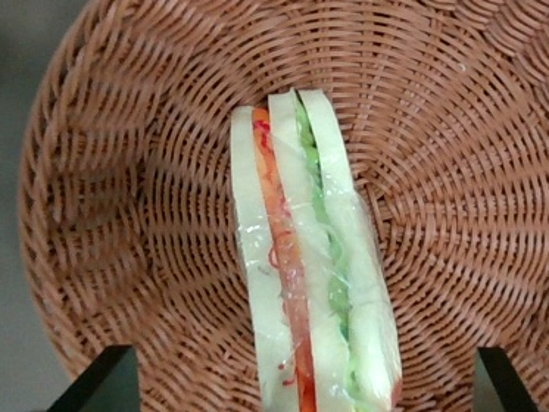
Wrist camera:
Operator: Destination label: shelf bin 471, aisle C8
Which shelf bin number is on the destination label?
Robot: The shelf bin number is 471.
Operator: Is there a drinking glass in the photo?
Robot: No
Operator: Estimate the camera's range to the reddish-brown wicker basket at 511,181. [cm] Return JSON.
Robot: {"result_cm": 26.6}
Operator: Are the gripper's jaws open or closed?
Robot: Open
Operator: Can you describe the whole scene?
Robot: A layered item that looks like a sandwich in clear wrapping lies in a round, woven, reddish-brown basket. It has pale layers with orange-red and green layers between them. Two dark gripper fingers show at the bottom corners, and a grey surface is visible at the left.
